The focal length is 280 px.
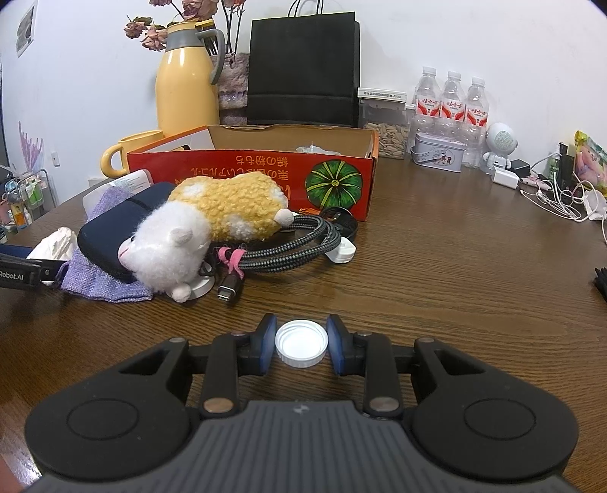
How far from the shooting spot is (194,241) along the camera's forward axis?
172 mm

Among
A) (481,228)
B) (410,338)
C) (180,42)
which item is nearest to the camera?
(410,338)

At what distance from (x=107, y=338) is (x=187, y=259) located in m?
0.08

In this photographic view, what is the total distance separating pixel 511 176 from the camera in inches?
18.02

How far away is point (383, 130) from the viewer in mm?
535

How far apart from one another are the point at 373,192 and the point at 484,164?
412 millimetres

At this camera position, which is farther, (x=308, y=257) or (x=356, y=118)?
(x=356, y=118)

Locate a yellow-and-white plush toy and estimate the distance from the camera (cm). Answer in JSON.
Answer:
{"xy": [204, 230], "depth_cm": 18.7}

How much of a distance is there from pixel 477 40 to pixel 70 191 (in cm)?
187.0

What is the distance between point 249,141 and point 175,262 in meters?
0.41

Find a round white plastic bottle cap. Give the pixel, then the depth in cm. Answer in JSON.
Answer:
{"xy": [302, 344], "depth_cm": 11.6}

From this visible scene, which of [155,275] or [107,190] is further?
[107,190]

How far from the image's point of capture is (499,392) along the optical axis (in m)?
0.05

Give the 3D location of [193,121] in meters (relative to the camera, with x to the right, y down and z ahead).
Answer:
(-0.220, -0.268, 0.499)

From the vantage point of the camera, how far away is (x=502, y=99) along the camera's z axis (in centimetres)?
48.9

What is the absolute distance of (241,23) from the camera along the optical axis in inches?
22.28

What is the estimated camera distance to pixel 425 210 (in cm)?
33.3

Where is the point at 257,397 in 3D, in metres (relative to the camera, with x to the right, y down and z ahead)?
(-0.023, 0.074, 0.131)

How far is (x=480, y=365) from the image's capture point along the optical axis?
0.216 feet
